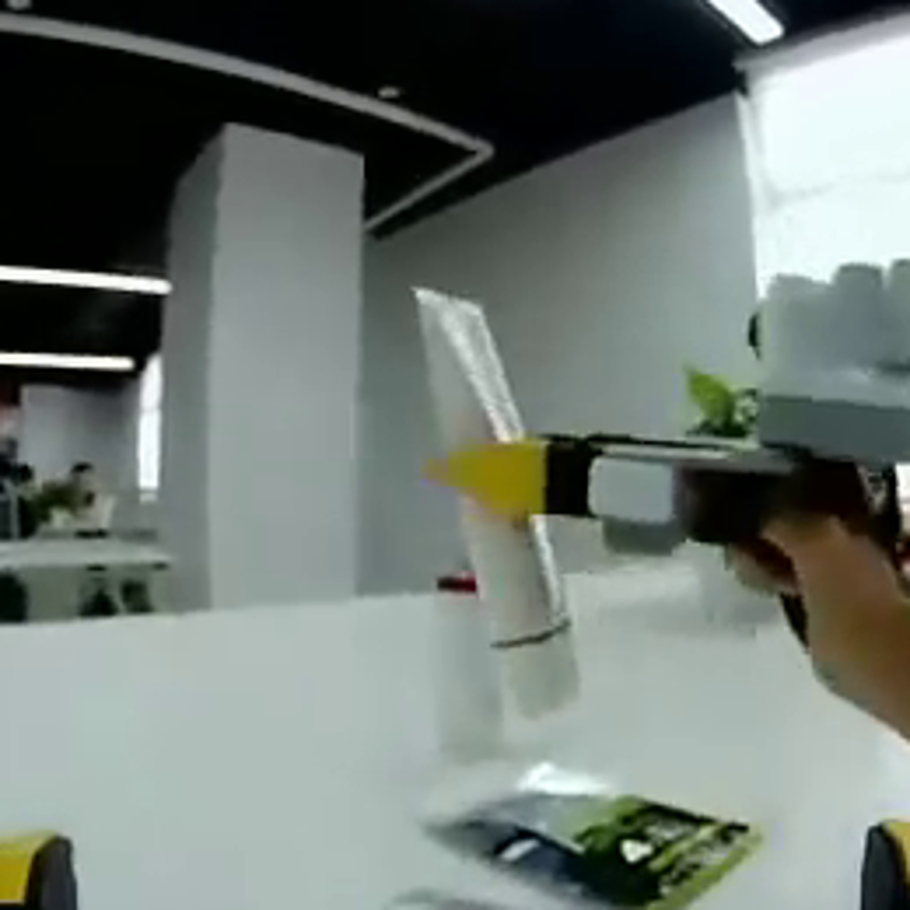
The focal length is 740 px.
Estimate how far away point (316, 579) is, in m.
2.994
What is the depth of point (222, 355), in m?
2.794
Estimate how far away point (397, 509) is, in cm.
387.1
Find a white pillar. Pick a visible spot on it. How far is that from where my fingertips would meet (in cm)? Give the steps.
Where the fingertips would meet: at (439, 786), depth ≈ 12.4 cm
White pillar: at (267, 215), depth ≈ 293.0 cm
Forward = object depth − fingertip depth = 293.0 − 12.4 = 280.6 cm
Right of the fingertips ≈ -79.1 cm
Down from the fingertips ≈ -126.7 cm
Distance = √(forward² + right² + down²) = √(280.6² + (-79.1)² + (-126.7)²) = 317.9 cm
